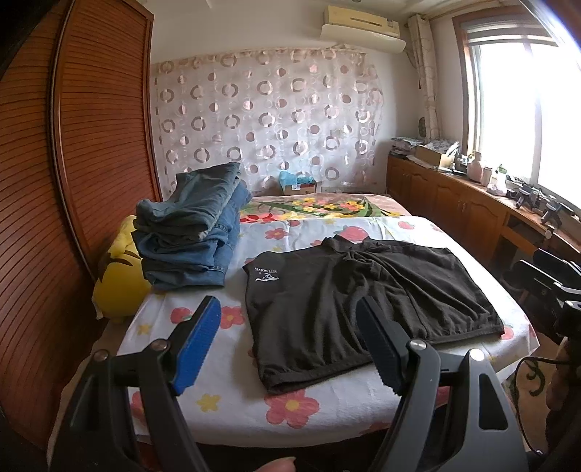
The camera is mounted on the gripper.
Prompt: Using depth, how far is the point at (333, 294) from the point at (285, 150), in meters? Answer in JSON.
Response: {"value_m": 1.96}

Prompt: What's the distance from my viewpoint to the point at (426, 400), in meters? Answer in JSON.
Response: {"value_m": 0.04}

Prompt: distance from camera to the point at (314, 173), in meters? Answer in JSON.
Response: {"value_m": 2.16}

